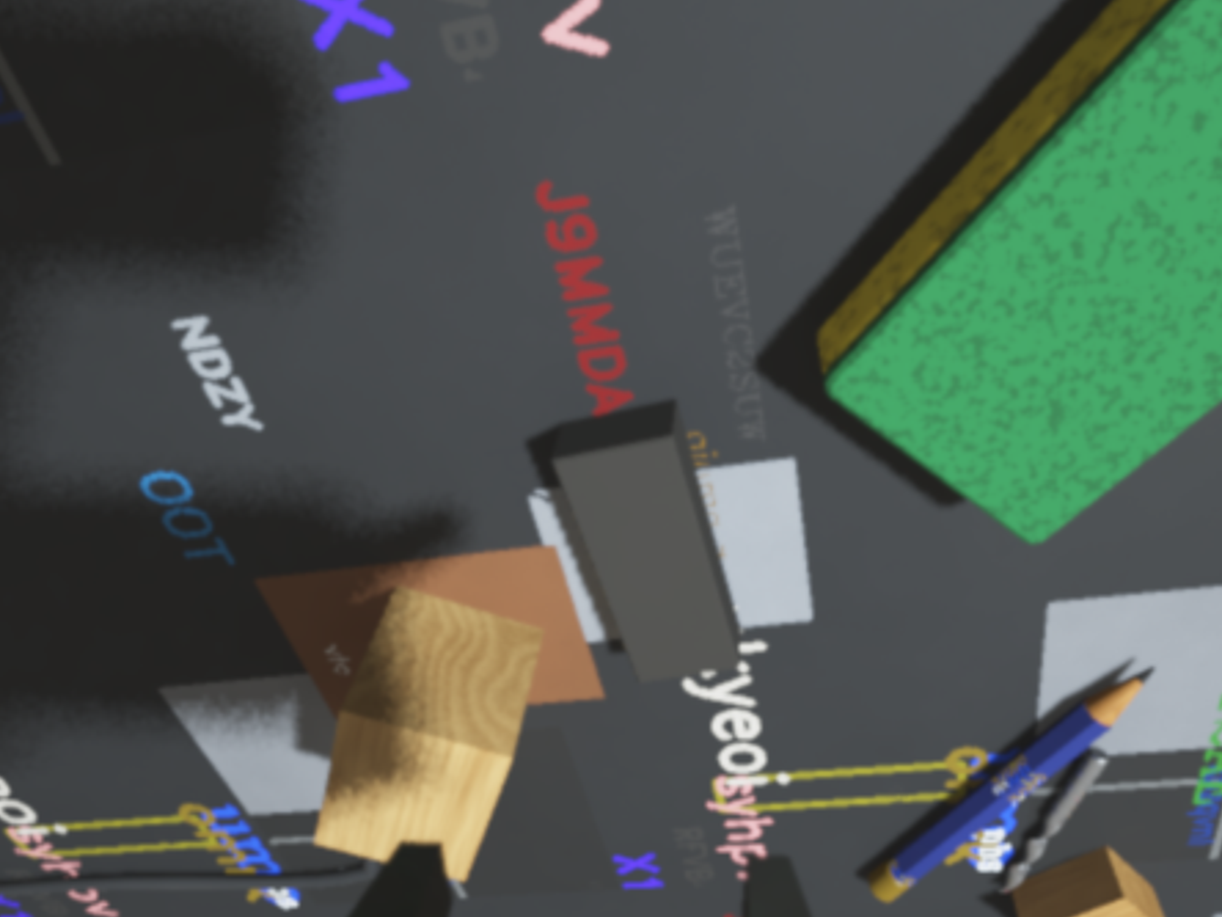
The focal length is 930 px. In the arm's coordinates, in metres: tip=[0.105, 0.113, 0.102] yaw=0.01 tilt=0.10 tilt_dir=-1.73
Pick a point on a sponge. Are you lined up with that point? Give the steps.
Sponge: pixel (1151, 227)
Spot straight below the gripper: (666, 373)
Error right in the picture ≈ 0.076 m
Error up in the picture ≈ 0.039 m
Picture right, in the arm's axes = (cos(yaw), sin(yaw)) = (cos(0.01), sin(0.01)) = (1.000, 0.010)
Picture up, in the arm's axes = (-sin(yaw), cos(yaw)) = (-0.010, 1.000)
Move = error right * picture right + error up * picture up = 0.076 * (1.000, 0.010) + 0.039 * (-0.010, 1.000) = (0.076, 0.040) m
New position = tip + move = (0.105, 0.113) + (0.076, 0.040) = (0.181, 0.153) m
Length of the move = sqrt(0.076^2 + 0.040^2) = 0.086 m
Lined up (within 0.02 m)? 0.086 >= 0.02, so no
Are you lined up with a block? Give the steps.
Block: pixel (650, 541)
Spot straight below the gripper: (666, 373)
Error right in the picture ≈ -0.002 m
Error up in the picture ≈ -0.031 m
Picture right, in the arm's axes = (cos(yaw), sin(yaw)) = (cos(0.01), sin(0.01)) = (1.000, 0.010)
Picture up, in the arm's axes = (-sin(yaw), cos(yaw)) = (-0.010, 1.000)
Move = error right * picture right + error up * picture up = -0.002 * (1.000, 0.010) + (-0.031) * (-0.010, 1.000) = (-0.002, -0.031) m
New position = tip + move = (0.105, 0.113) + (-0.002, -0.031) = (0.103, 0.082) m
Length of the move = sqrt((-0.002)^2 + (-0.031)^2) = 0.031 m
Lined up (within 0.02 m)? 0.031 >= 0.02, so no
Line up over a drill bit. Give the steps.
Drill bit: pixel (1058, 813)
Spot straight below the gripper: (666, 373)
Error right in the picture ≈ 0.112 m
Error up in the picture ≈ -0.129 m
Picture right, in the arm's axes = (cos(yaw), sin(yaw)) = (cos(0.01), sin(0.01)) = (1.000, 0.010)
Picture up, in the arm's axes = (-sin(yaw), cos(yaw)) = (-0.010, 1.000)
Move = error right * picture right + error up * picture up = 0.112 * (1.000, 0.010) + (-0.129) * (-0.010, 1.000) = (0.113, -0.128) m
New position = tip + move = (0.105, 0.113) + (0.113, -0.128) = (0.218, -0.015) m
Length of the move = sqrt(0.113^2 + (-0.128)^2) = 0.171 m
Lined up already (within 0.02 m)? 0.171 >= 0.02, so no
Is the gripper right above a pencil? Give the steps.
Pencil: pixel (1005, 786)
Spot straight below the gripper: (666, 373)
Error right in the picture ≈ 0.093 m
Error up in the picture ≈ -0.114 m
Picture right, in the arm's axes = (cos(yaw), sin(yaw)) = (cos(0.01), sin(0.01)) = (1.000, 0.010)
Picture up, in the arm's axes = (-sin(yaw), cos(yaw)) = (-0.010, 1.000)
Move = error right * picture right + error up * picture up = 0.093 * (1.000, 0.010) + (-0.114) * (-0.010, 1.000) = (0.094, -0.113) m
New position = tip + move = (0.105, 0.113) + (0.094, -0.113) = (0.199, 0.000) m
Length of the move = sqrt(0.094^2 + (-0.113)^2) = 0.147 m
Lined up (within 0.02 m)? 0.147 >= 0.02, so no
